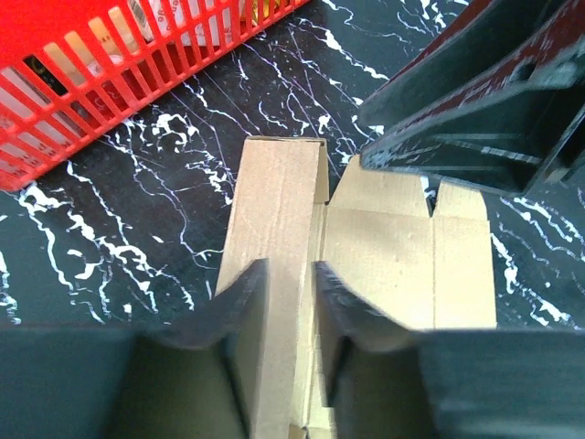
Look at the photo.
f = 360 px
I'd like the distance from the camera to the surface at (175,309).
About 27.9 cm

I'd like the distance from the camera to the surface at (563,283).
About 28.7 cm

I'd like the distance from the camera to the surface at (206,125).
About 33.6 cm

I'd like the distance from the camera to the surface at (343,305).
About 9.5 cm

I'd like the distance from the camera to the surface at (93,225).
About 30.2 cm

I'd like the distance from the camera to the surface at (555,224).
About 30.4 cm

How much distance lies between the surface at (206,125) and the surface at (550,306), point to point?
About 33.3 cm

